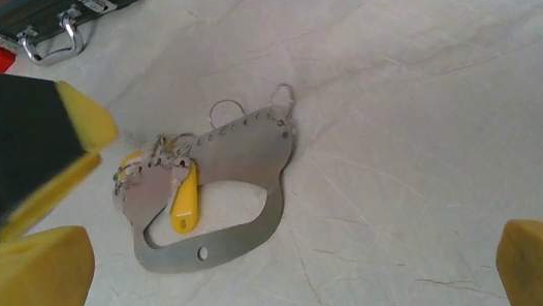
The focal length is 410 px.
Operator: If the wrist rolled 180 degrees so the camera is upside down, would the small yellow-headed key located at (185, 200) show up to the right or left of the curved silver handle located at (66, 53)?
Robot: left
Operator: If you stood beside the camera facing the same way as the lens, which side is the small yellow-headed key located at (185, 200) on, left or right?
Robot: left
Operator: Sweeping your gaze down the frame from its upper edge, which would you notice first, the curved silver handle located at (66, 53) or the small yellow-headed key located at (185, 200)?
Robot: the curved silver handle
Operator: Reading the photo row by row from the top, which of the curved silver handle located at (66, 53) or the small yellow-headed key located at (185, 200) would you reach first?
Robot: the curved silver handle
